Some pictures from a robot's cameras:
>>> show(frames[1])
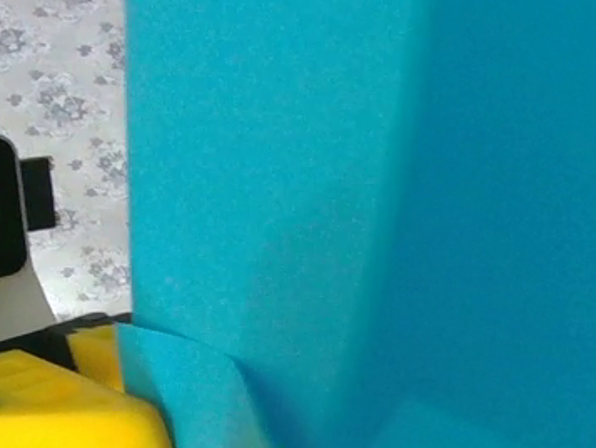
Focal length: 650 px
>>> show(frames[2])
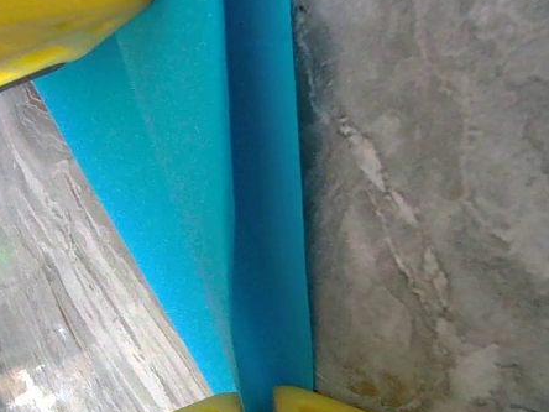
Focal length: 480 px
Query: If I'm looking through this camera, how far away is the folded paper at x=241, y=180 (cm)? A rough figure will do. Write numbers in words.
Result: Eight centimetres.
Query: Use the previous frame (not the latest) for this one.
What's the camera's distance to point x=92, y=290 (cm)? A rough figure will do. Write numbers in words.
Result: Sixty-eight centimetres.
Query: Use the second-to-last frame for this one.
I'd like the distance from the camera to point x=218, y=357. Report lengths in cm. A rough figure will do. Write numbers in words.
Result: Eleven centimetres.
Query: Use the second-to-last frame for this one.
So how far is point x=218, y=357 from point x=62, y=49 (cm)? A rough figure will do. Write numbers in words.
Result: Sixty centimetres.
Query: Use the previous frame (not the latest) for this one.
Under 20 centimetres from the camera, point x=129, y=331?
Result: Yes.
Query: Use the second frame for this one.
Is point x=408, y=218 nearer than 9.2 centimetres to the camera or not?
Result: Yes.
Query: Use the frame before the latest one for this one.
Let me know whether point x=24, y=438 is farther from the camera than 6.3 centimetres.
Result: Yes.
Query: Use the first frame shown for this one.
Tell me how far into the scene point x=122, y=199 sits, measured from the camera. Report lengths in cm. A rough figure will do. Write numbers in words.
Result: Sixty-eight centimetres.
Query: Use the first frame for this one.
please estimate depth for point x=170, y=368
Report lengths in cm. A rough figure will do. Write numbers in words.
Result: Twelve centimetres.
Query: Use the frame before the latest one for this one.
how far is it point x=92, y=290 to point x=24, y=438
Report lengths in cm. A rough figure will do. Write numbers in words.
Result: Fifty-nine centimetres.
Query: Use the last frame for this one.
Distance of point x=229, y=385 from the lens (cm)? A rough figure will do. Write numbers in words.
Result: Ten centimetres.
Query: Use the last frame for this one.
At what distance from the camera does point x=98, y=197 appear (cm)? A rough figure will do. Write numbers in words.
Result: Twelve centimetres.
